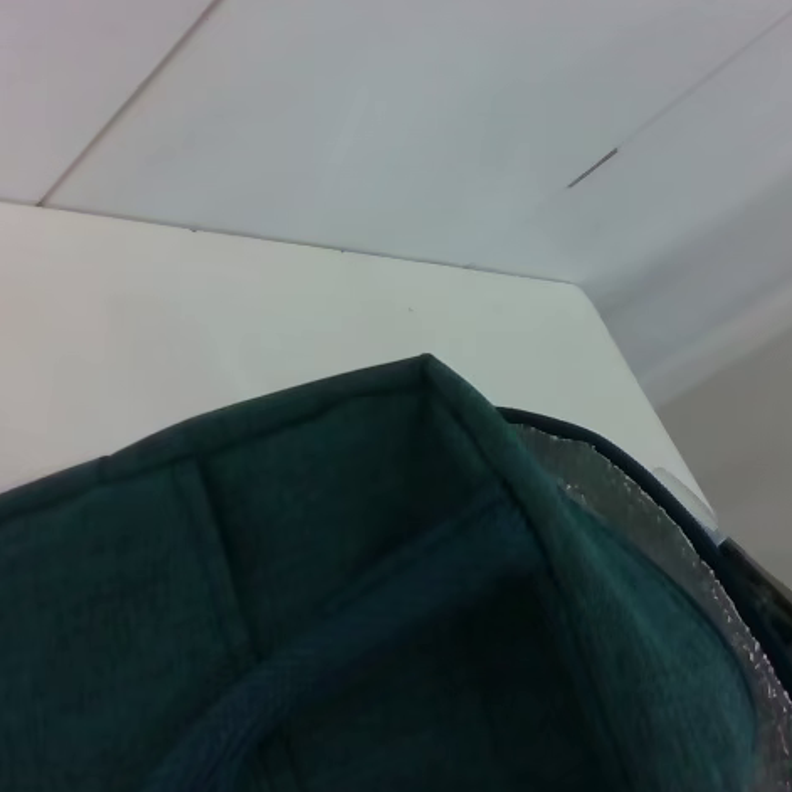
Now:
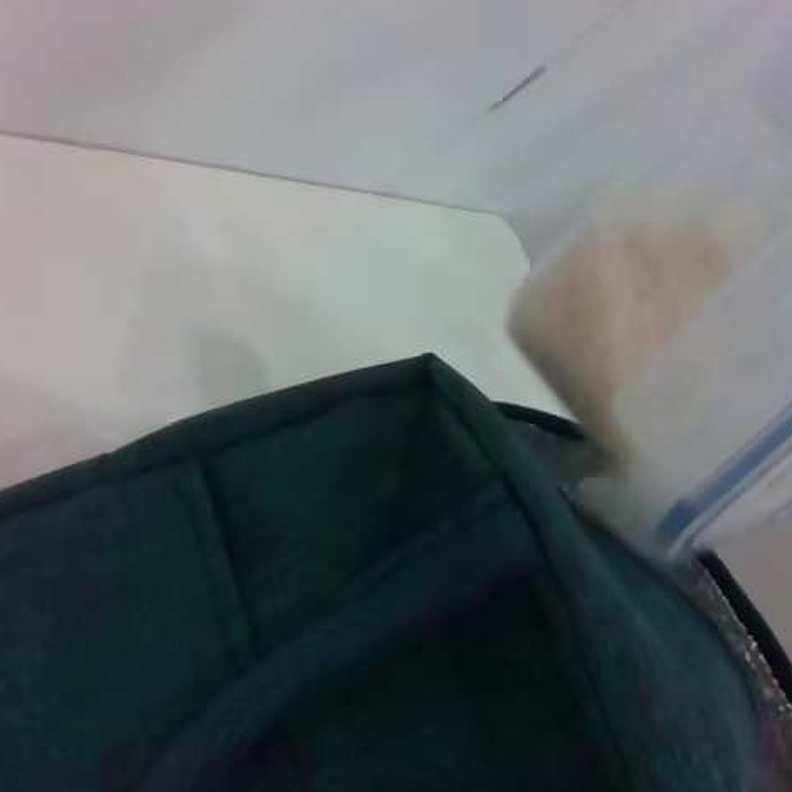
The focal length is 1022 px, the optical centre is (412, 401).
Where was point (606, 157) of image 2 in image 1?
[679, 228]
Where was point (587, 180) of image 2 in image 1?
[661, 250]
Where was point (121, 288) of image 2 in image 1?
[235, 354]
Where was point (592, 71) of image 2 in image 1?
[665, 149]
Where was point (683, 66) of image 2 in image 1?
[753, 142]
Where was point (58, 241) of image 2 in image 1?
[181, 312]
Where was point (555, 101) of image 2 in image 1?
[630, 177]
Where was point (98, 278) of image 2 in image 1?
[215, 345]
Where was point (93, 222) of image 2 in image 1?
[211, 295]
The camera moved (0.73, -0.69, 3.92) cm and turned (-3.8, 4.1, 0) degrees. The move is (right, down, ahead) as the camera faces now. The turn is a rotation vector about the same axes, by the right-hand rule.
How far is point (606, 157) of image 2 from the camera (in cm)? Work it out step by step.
Match in image 1: (679, 228)
Lens distortion: small
With the camera's turn undone = (679, 228) rotated by (3.8, -4.1, 0) degrees = (605, 161)
Shift in y = 161 − 157 = 4 px, too small to triangulate
Estimated depth ≈ 89.8 cm
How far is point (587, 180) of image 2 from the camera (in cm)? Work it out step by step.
Match in image 1: (661, 250)
Lens distortion: small
With the camera's turn undone = (661, 250) rotated by (3.8, -4.1, 0) degrees = (587, 183)
Shift in y = 183 − 180 = 3 px, too small to triangulate
Estimated depth ≈ 94.0 cm
